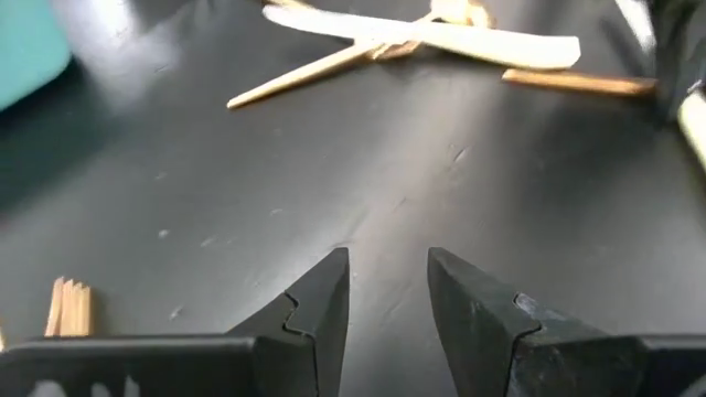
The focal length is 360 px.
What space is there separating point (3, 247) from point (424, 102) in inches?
9.93

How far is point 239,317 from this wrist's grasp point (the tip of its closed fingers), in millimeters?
96

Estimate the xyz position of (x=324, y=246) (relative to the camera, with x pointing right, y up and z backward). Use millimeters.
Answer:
(-17, -23, -187)

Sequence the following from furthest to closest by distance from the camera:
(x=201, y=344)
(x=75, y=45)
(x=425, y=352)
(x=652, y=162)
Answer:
(x=75, y=45) > (x=652, y=162) > (x=425, y=352) > (x=201, y=344)

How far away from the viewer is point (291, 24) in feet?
0.81

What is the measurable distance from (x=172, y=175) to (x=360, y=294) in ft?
0.42

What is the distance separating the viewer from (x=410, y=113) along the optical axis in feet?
0.76

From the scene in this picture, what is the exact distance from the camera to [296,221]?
194 mm

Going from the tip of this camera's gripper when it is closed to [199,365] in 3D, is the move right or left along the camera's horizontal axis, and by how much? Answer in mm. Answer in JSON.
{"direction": "left", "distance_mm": 26}

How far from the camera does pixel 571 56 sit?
238 millimetres

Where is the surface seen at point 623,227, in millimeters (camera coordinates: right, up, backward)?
(145, -14, -192)

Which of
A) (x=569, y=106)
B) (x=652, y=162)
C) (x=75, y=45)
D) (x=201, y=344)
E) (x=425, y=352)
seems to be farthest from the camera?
(x=75, y=45)

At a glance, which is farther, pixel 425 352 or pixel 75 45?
pixel 75 45

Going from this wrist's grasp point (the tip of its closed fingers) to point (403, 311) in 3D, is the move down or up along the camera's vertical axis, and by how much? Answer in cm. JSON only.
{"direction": "down", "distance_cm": 3.4}

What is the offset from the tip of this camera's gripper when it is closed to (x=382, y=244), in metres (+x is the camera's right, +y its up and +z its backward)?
(0.003, -0.003, -0.078)

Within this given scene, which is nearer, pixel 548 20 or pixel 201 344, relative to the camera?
pixel 201 344

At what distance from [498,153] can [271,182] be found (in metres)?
0.14

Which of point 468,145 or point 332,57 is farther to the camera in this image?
point 332,57

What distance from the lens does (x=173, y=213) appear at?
19.6 centimetres

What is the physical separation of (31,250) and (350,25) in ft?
0.75

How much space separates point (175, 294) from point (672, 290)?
245mm

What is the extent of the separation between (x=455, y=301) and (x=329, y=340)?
3.2cm

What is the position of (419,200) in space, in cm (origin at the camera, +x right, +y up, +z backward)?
(3.5, 0.1, -20.1)

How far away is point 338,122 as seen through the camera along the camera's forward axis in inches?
8.96

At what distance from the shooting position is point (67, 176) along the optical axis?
20.8 cm

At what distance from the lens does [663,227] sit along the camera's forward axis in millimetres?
192

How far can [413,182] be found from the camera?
0.21 m
